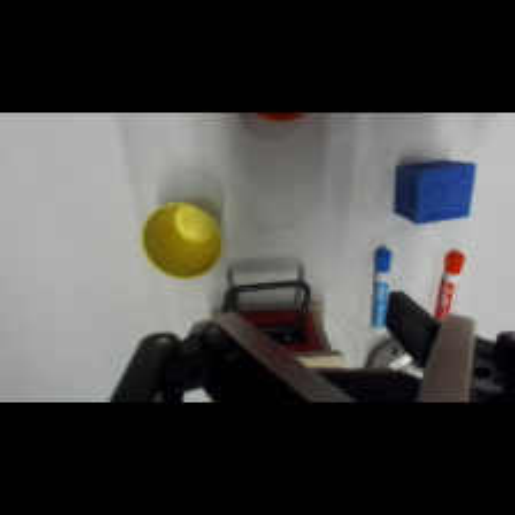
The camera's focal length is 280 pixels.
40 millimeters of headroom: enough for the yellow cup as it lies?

no

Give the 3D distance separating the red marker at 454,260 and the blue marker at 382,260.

90 millimeters

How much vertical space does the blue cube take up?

53 millimeters

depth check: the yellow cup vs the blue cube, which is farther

the yellow cup

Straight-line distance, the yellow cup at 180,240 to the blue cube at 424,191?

270 millimeters

